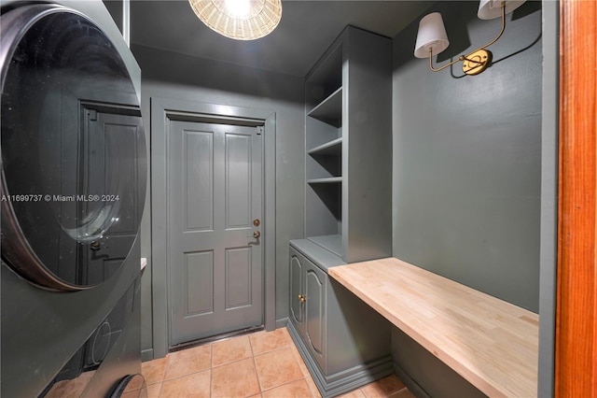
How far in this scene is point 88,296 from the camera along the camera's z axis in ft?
1.79

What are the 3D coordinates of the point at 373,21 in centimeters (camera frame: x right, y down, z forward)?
(51, -120, 141)

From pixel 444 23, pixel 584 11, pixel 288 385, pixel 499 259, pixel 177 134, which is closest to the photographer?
pixel 584 11

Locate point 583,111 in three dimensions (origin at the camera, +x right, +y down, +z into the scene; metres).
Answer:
(0.46, -0.14, 0.33)

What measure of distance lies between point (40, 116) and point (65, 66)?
0.15m

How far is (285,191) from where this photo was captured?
2047mm

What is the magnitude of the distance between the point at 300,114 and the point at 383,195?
1.15 meters

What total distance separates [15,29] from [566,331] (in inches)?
41.5

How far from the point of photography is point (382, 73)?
5.06 feet

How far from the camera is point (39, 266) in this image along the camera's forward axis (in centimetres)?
38

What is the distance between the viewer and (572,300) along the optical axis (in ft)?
1.14

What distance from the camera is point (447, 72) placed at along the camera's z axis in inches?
47.6

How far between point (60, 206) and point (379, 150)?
5.25 feet

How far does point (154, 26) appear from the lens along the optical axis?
1455 mm

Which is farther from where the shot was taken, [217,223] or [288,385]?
[217,223]

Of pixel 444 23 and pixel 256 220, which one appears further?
pixel 256 220

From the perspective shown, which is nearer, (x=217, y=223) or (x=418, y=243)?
(x=418, y=243)

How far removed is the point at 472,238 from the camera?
3.58 feet

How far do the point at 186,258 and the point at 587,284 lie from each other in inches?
84.3

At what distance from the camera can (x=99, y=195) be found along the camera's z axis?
1.85 feet

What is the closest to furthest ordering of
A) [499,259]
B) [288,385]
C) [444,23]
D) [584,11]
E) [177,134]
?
1. [584,11]
2. [499,259]
3. [444,23]
4. [288,385]
5. [177,134]

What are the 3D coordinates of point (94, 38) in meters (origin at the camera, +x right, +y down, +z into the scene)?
(-0.55, -0.43, 0.56)

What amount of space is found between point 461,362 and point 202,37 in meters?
2.29
